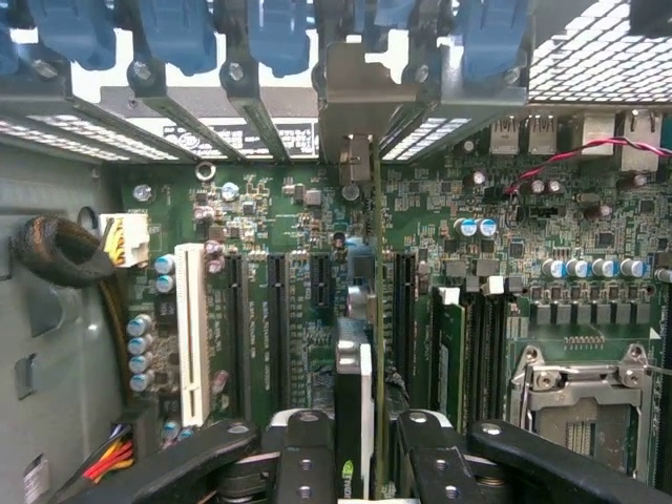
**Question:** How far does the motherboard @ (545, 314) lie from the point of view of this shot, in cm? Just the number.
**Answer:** 20.4

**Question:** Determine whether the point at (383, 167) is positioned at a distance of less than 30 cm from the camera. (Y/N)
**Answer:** Y.

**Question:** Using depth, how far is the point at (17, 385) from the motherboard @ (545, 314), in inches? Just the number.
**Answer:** 8.8

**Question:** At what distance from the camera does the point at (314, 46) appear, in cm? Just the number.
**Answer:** 8.8

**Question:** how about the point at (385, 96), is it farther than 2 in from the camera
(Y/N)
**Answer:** Y.

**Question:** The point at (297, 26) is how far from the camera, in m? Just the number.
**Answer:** 0.079

